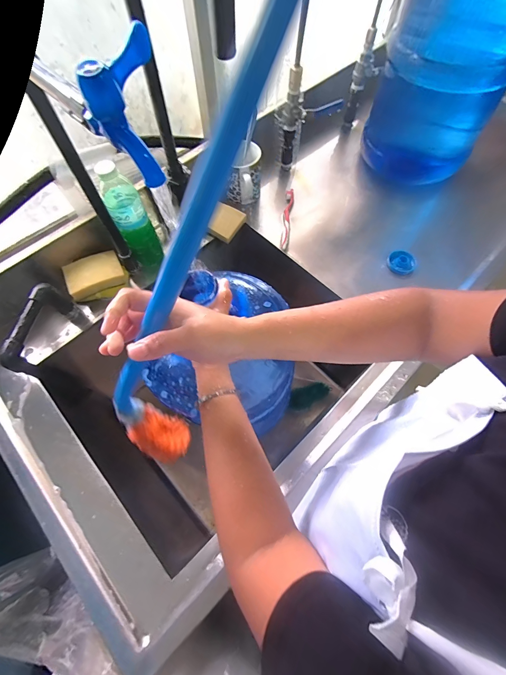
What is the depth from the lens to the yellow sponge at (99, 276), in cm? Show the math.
Opposite edges: (67, 291), (128, 272)
Physical span across the view ≈ 12.5 cm
Span in pixels = √((128 - 67)² + (291 - 272)²) = 64 px
Focal length ≈ 300 px
Distance = focal length × physical span / span in pixels = 300 × 12.5 / 64 = 58.6 cm
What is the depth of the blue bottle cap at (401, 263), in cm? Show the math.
Opposite edges: (386, 263), (415, 263)
Physical span across the view ≈ 6.2 cm
Span in pixels = 415 - 386 = 29 px
Distance = focal length × physical span / span in pixels = 300 × 6.2 / 29 = 64.1 cm
